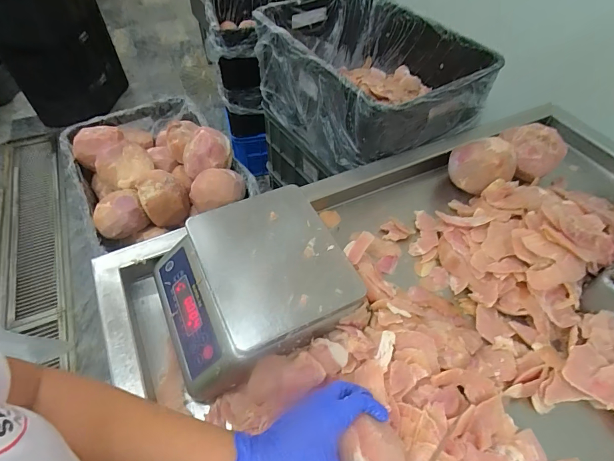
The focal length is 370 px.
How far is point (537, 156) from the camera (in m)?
0.717
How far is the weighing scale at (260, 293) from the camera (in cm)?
52.9
